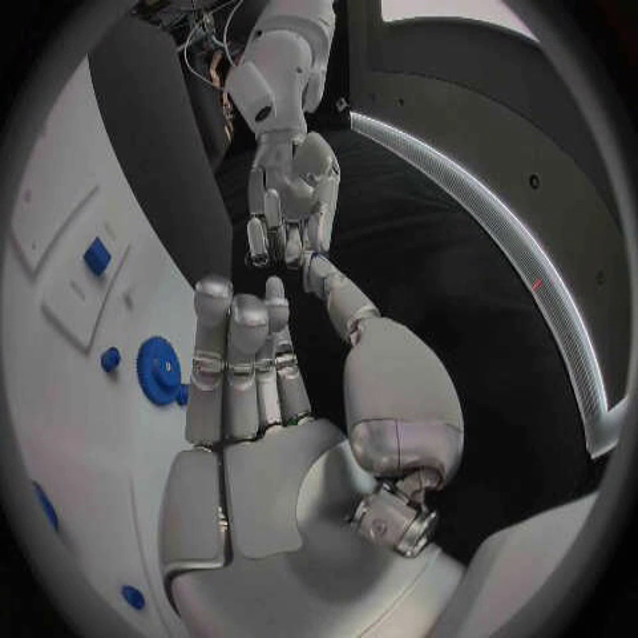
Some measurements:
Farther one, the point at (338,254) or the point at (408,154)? the point at (408,154)
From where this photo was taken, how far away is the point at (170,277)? 0.21 m
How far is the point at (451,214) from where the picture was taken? 1.08 m
